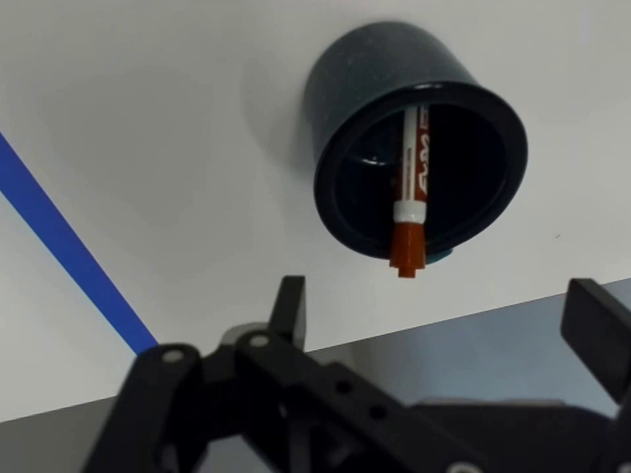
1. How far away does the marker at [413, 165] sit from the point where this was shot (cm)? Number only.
24.1
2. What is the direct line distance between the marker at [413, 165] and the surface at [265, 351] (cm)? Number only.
15.6
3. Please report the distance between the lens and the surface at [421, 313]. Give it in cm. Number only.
43.9
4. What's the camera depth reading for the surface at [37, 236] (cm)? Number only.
33.3
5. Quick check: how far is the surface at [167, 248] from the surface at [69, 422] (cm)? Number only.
110.6
